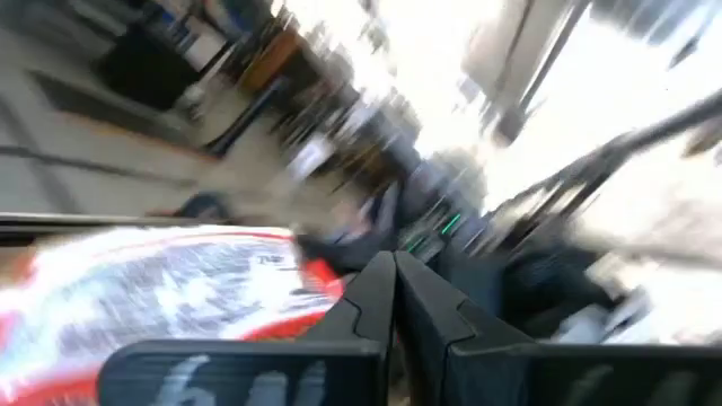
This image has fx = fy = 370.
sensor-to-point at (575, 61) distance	3.13 meters
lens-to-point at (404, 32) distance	4.38 meters
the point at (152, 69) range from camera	3.05 meters
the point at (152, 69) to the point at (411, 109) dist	2.82 meters
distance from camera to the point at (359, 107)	4.74 meters
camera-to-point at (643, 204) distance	3.49 meters
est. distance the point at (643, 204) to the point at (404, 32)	3.17 meters
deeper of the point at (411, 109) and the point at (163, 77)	The point at (411, 109)
